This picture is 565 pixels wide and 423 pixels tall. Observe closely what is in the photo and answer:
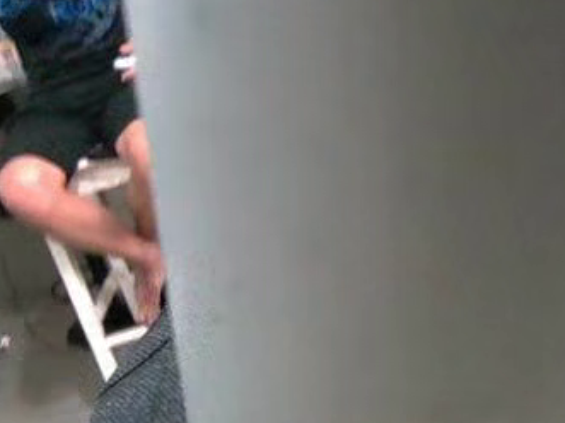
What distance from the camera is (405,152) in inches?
1.70

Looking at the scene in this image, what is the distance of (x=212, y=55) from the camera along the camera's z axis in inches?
1.82

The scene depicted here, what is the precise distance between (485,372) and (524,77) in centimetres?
2.2

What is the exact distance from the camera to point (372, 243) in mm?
46

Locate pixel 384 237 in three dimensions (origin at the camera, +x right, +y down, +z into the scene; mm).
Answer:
(7, 2, 46)

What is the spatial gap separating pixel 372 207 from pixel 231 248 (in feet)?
0.041

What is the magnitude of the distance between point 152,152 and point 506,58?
29 millimetres

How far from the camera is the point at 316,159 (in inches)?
1.78

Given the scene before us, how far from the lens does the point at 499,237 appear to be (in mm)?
44

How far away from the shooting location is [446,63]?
0.132 ft

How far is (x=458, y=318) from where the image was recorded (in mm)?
48

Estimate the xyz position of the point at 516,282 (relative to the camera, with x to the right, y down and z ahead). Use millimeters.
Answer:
(16, 5, 46)

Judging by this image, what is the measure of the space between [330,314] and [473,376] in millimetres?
11

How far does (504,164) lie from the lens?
0.139 ft

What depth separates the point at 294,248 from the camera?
49 mm

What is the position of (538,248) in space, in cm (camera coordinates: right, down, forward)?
(1.7, 0.2, 4.5)
